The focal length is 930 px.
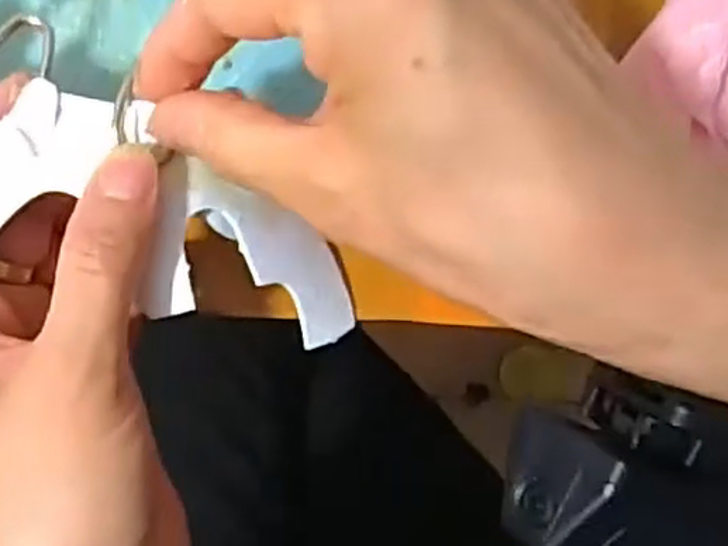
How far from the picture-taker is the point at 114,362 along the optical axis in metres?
0.21

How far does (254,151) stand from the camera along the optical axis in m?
0.20

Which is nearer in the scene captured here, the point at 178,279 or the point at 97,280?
the point at 97,280

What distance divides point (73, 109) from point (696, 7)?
0.19 meters

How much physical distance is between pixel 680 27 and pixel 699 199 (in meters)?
0.13

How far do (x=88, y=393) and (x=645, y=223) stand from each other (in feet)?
0.40

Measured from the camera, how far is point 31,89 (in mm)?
227

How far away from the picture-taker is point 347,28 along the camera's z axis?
17.1 centimetres

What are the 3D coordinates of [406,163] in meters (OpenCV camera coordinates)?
(0.008, -0.021, 0.179)

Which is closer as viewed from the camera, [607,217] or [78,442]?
[607,217]

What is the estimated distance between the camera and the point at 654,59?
0.30 m

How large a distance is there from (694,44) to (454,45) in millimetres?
160

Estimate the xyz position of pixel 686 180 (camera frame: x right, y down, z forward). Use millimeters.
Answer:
(63, -18, 190)

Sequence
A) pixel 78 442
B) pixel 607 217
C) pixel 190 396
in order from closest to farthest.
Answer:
pixel 607 217 < pixel 78 442 < pixel 190 396

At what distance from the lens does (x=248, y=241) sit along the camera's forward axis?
259 millimetres

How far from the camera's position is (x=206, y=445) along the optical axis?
422 mm

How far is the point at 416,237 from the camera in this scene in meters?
0.19

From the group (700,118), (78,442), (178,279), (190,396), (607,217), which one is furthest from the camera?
(190,396)

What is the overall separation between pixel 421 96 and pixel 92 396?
3.94 inches

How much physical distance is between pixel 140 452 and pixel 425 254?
0.272 feet

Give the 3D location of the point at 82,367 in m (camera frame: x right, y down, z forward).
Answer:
(-0.064, 0.022, 0.207)

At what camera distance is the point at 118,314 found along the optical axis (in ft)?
0.71
